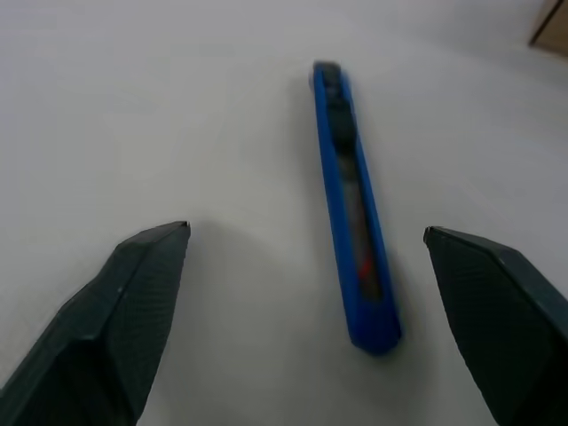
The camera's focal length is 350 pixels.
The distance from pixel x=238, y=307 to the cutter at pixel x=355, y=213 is 5 centimetres.
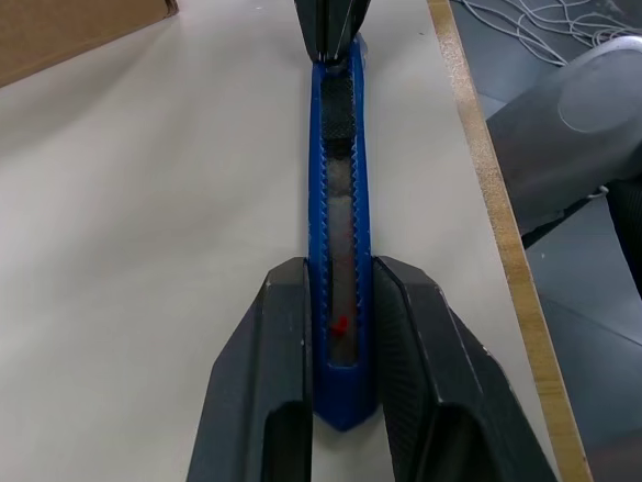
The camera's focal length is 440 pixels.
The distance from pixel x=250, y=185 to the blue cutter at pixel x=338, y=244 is 4 centimetres.
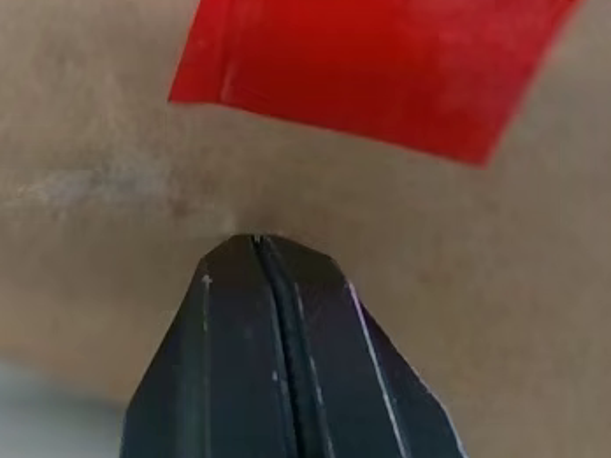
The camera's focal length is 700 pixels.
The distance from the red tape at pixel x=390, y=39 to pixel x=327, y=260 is 3 centimetres.
